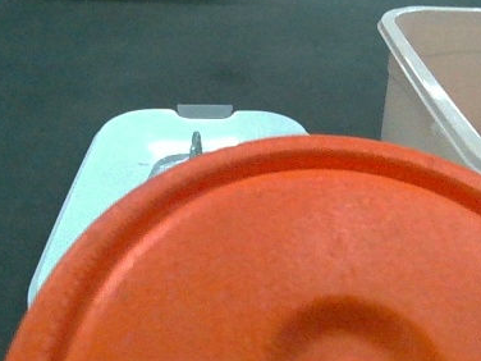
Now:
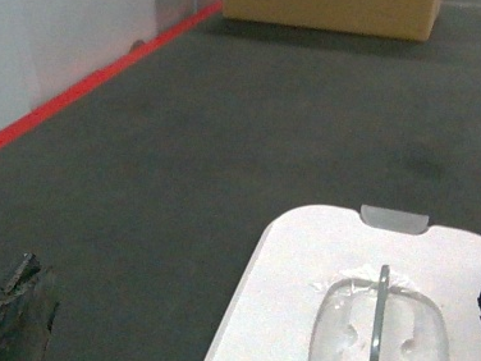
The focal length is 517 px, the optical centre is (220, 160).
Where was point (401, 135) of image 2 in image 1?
[208, 58]
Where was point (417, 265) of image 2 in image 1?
[225, 138]
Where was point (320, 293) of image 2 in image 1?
[147, 168]
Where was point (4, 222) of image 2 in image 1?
out of view
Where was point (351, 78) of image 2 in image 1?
[163, 22]
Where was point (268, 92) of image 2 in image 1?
[86, 39]
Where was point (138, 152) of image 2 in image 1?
out of view
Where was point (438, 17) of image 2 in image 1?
out of view
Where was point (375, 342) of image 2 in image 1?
hidden
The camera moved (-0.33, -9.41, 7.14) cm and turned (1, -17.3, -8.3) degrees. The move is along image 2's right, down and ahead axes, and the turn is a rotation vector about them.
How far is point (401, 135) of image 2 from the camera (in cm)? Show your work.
Match in image 1: (208, 58)
Lens distortion: small
Corrected for the turn = (208, 58) rotated by (-1, 17.3, 8.3) degrees = (382, 74)
Shift in y = 74 - 135 = -61 px
Pixels from centre = 74 - 160 = -86 px
Depth = (focal length · move down - pixels from centre · move ahead) / shift = (517 · (-9.41) - (-86) · 7.14) / (-61) = (-4864.97 - (-614.04)) / (-61) = -4250.93 / (-61) = 69.7 cm
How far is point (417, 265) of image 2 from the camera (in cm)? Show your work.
Match in image 1: (225, 138)
Lens distortion: small
Corrected for the turn = (225, 138) rotated by (-1, 17.3, 8.3) degrees = (389, 159)
Shift in y = 159 - 265 = -106 px
Pixels from centre = 159 - 160 = -1 px
Depth = (focal length · move down - pixels from centre · move ahead) / shift = (517 · (-9.41) - (-1) · 7.14) / (-106) = (-4864.97 - (-7.14)) / (-106) = -4857.83 / (-106) = 45.8 cm
